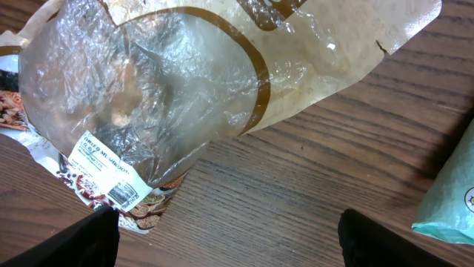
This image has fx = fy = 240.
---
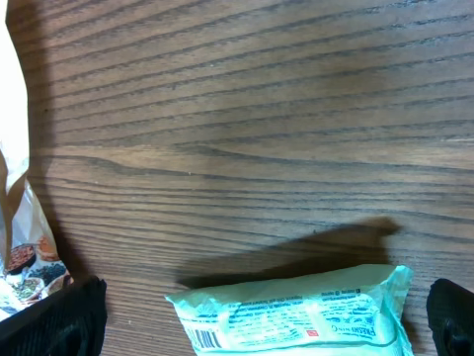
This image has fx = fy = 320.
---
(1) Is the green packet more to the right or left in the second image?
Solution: right
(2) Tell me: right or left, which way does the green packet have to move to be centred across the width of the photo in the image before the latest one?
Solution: left
